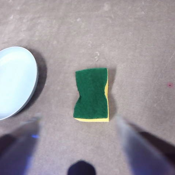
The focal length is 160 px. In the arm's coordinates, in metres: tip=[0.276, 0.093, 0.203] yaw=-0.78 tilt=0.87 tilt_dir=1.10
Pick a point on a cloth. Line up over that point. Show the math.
Cloth: pixel (92, 93)
Where the gripper would land: (113, 145)
Gap right in the picture: about -0.027 m
Gap up in the picture: about 0.087 m
Picture right, in the arm's axes = (cos(yaw), sin(yaw)) = (cos(-0.78), sin(-0.78)) = (0.711, -0.703)
Picture up, in the arm's axes = (-sin(yaw), cos(yaw)) = (0.703, 0.711)
Move = gap right * picture right + gap up * picture up = -0.027 * (0.711, -0.703) + 0.087 * (0.703, 0.711) = (0.042, 0.081) m
New position = tip + move = (0.276, 0.093) + (0.042, 0.081) = (0.318, 0.174) m
Length of the move = sqrt(0.042^2 + 0.081^2) = 0.091 m
Lined up before moving (within 0.02 m)? 0.091 >= 0.02, so no
